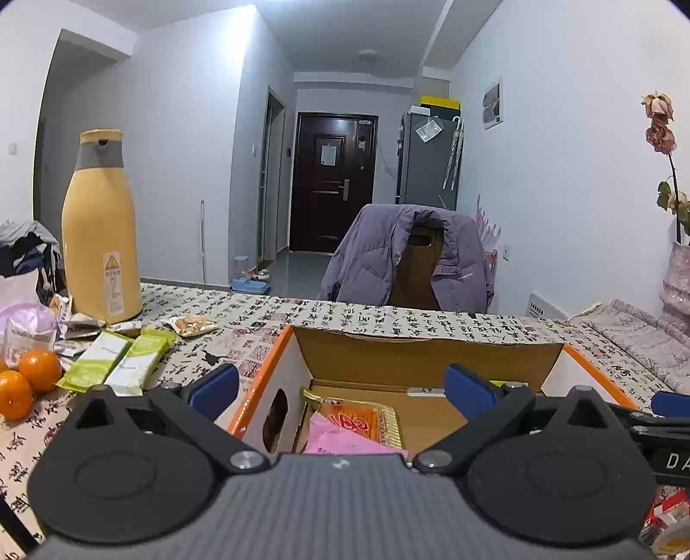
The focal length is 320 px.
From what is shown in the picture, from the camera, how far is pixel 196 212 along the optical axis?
8.321 feet

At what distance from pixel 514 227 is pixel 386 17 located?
2.355 metres

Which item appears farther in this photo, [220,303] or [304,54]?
[304,54]

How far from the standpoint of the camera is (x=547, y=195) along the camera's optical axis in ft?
4.249

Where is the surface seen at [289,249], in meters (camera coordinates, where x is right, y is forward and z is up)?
(-0.801, 4.797, 0.568)

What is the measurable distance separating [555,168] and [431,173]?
1.704 m

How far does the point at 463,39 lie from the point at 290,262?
330.3 centimetres

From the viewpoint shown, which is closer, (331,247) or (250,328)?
(250,328)

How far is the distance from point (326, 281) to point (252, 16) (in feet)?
8.758

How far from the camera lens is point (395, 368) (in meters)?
0.338

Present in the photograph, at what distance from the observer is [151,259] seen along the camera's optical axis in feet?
8.700

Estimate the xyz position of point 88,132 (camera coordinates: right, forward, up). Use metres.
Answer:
(-0.392, 0.338, 0.239)

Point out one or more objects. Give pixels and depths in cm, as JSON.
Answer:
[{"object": "purple jacket", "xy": [371, 257], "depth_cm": 112.2}, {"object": "tall yellow flask", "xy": [101, 228], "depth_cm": 37.9}, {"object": "orange-gold snack packet", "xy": [358, 420], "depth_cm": 26.2}, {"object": "open cardboard box", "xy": [431, 358], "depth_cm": 33.1}, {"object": "pink packet", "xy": [345, 442], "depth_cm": 20.2}]

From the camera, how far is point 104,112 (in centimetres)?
225.0

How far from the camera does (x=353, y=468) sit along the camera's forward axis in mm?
56

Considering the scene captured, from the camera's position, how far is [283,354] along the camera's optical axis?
286 millimetres

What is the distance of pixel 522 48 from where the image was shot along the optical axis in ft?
4.281
